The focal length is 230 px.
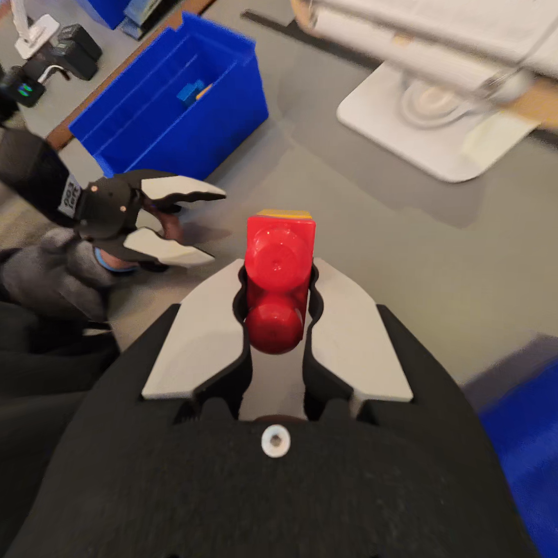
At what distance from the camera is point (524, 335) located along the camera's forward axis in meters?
0.225

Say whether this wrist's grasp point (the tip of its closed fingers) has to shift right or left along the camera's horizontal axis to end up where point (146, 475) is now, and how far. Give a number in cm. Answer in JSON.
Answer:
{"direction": "left", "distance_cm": 2.5}

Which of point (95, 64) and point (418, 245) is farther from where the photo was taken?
point (95, 64)

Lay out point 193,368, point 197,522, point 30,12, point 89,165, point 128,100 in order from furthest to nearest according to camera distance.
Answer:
point 30,12, point 89,165, point 128,100, point 193,368, point 197,522

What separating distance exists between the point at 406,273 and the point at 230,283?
23.8 centimetres

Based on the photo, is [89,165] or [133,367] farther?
[89,165]

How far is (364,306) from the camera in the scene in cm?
9.2

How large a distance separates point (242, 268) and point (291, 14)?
636mm

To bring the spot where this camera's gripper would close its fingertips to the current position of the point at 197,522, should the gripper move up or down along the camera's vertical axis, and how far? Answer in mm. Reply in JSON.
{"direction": "down", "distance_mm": 50}

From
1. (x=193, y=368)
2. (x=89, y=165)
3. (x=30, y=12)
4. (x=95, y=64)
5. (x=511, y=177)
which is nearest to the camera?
(x=193, y=368)

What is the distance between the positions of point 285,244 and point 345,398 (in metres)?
0.057

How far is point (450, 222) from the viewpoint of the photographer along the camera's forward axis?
273 millimetres

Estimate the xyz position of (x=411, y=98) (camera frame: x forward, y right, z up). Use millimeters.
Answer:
(323, 183, 248)

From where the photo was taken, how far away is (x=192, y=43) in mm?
424

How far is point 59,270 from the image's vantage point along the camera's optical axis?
1.124 ft

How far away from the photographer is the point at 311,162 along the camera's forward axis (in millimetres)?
356

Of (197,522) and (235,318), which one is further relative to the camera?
(235,318)

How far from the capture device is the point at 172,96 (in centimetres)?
45.5

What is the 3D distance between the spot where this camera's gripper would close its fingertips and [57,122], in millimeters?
804

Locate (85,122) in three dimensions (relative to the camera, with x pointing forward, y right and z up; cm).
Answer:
(41.0, -33.8, 27.5)

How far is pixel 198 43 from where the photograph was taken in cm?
42.3

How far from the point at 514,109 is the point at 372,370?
238 mm

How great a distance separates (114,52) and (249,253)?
2.860ft

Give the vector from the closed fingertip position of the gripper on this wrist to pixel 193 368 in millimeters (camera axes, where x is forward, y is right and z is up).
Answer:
(-75, -24, -36)

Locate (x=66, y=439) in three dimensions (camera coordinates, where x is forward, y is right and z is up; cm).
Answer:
(5.3, -4.8, -3.6)

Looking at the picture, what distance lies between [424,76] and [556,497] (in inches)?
14.10

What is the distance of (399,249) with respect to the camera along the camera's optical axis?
282 millimetres
